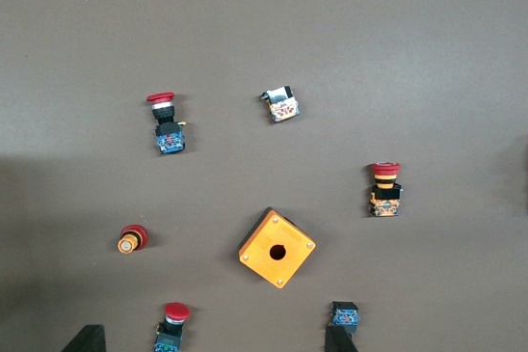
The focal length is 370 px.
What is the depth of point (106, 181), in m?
0.524
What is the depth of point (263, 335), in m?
0.578
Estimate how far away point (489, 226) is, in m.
0.562
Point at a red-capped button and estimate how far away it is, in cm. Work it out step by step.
Pixel: (176, 311)
Edge pixels: (165, 311), (190, 311)
Size in the image = 190 − 165 = 25 px
Physical size ≈ 3.7 cm
Depth = focal length × physical size / size in the image = 370 × 3.7 / 25 = 54.8 cm
